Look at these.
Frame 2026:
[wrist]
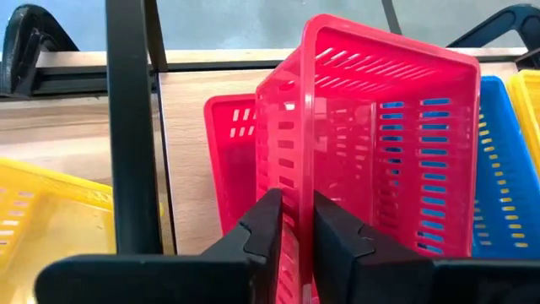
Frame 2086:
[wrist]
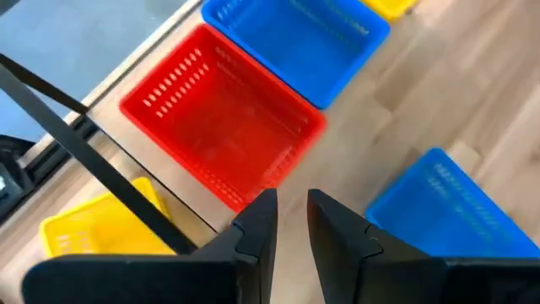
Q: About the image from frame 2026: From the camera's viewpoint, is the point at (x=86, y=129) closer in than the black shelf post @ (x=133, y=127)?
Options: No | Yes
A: No
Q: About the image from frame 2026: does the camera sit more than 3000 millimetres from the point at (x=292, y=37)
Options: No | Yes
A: No
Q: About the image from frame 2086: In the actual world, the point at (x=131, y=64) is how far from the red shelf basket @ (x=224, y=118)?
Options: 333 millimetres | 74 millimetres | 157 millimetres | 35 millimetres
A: 157 millimetres
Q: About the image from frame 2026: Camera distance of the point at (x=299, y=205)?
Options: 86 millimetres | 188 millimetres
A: 86 millimetres
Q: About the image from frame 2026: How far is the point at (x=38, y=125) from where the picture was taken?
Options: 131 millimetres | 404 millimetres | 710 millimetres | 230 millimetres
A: 230 millimetres
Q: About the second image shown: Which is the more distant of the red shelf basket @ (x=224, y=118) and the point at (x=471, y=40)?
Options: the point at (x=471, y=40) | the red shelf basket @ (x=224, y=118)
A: the point at (x=471, y=40)
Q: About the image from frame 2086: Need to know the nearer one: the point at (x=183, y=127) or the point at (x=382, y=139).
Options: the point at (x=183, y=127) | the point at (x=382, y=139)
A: the point at (x=183, y=127)
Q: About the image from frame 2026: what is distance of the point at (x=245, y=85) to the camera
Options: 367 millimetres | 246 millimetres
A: 246 millimetres
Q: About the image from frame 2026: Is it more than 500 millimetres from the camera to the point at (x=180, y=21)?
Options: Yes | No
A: Yes
